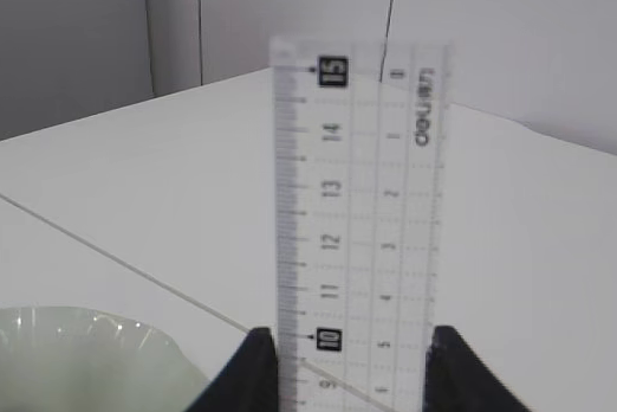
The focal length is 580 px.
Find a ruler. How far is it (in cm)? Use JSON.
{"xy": [358, 120], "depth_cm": 9.7}
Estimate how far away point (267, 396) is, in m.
0.097
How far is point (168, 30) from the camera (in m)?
1.199
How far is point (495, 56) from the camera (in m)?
0.843
